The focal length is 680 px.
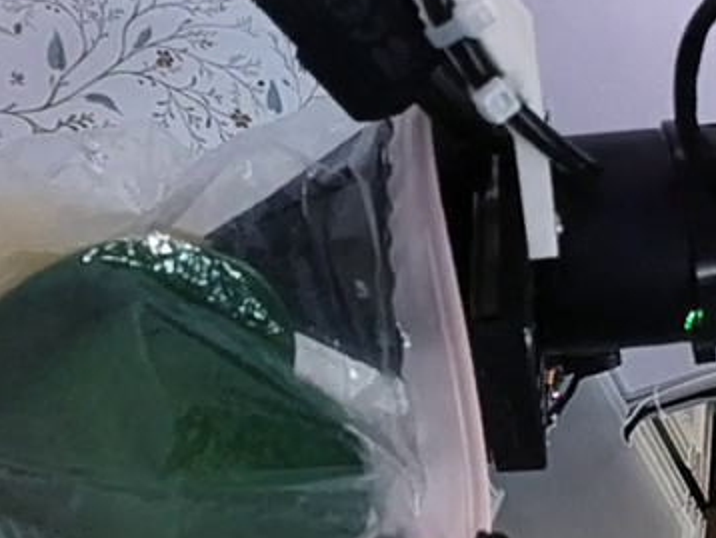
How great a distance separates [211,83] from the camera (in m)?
0.499

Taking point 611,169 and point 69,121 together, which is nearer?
point 611,169

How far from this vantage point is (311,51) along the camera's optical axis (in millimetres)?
116

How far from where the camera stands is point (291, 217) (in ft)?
0.565

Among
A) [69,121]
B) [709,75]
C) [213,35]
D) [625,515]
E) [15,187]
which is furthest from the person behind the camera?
[625,515]

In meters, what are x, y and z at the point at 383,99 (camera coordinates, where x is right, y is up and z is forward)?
(0.004, 0.031, 0.122)

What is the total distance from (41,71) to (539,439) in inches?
14.76

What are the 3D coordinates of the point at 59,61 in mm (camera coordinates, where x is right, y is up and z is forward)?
(-196, 129, 400)

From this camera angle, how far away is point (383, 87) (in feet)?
0.395

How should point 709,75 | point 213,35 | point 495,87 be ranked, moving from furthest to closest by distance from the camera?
point 709,75 → point 213,35 → point 495,87

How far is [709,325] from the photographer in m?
0.144

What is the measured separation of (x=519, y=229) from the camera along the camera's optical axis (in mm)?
139

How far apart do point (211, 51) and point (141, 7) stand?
0.221ft

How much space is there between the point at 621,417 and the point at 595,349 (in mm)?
735

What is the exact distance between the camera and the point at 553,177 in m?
0.149

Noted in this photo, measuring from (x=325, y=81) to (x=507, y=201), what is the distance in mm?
47

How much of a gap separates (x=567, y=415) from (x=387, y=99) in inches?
26.11

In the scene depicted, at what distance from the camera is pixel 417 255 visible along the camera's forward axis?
0.138 meters

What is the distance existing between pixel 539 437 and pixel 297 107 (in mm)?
460

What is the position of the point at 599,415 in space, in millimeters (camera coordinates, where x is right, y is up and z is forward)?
(286, -180, 773)

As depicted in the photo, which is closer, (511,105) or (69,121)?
(511,105)

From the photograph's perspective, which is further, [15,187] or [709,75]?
[709,75]

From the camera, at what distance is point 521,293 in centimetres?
13.2
